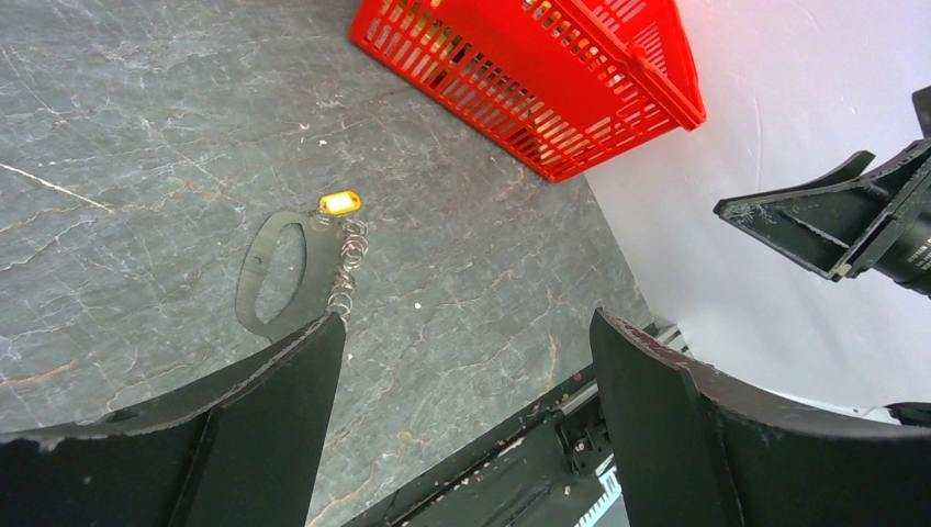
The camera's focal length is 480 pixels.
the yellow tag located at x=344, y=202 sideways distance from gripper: 131mm to the left
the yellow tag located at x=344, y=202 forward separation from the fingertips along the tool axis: 283mm
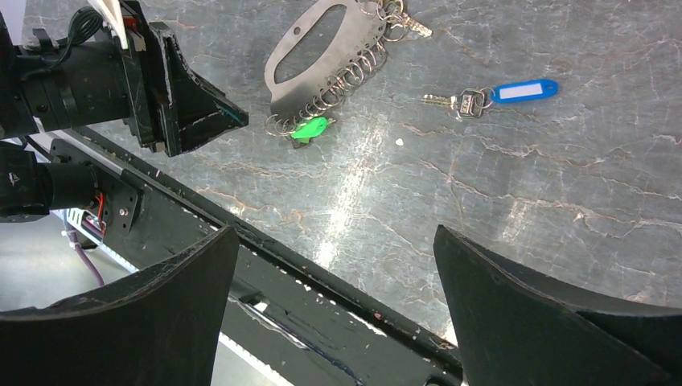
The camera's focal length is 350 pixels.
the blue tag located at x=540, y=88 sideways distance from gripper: 159mm to the right
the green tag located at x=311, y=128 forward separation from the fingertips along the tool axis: 184mm
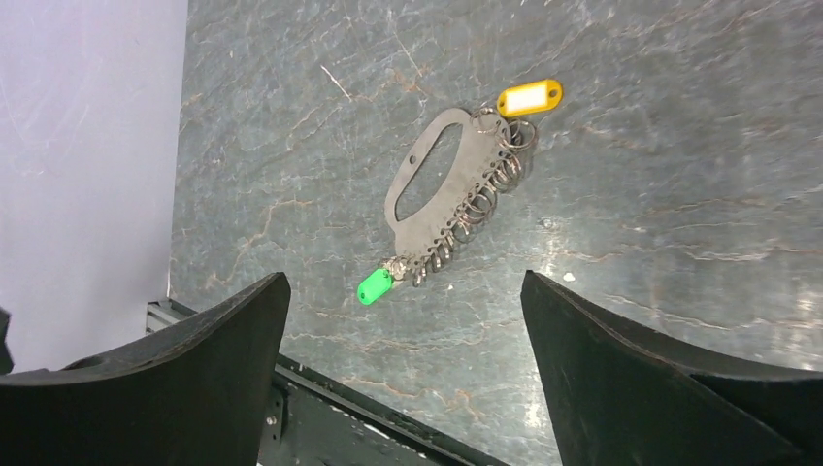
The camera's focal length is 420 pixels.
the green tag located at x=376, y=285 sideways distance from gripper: 29mm to the left
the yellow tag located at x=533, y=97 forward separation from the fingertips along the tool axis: 189mm
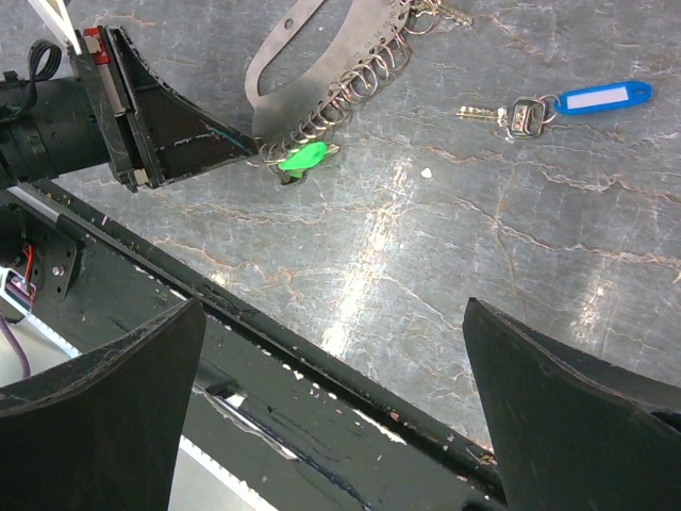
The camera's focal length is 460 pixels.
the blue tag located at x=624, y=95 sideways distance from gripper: 160mm to the right
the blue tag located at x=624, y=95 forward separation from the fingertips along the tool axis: 144mm
